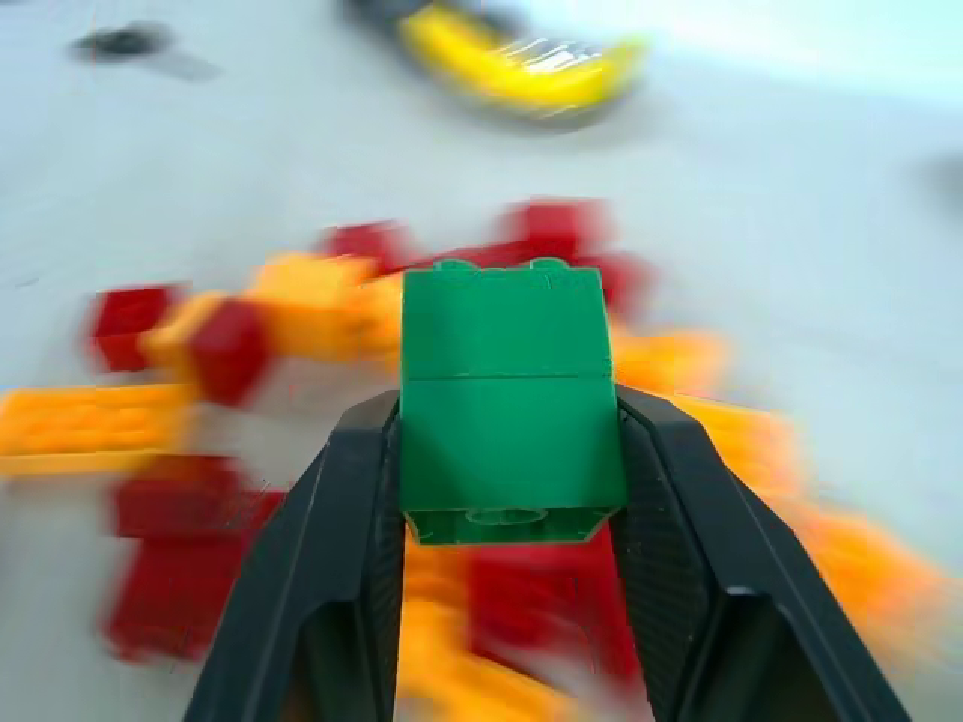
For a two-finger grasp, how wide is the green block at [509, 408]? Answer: About 3.3 centimeters.
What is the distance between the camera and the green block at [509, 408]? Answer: Around 8.8 centimeters.
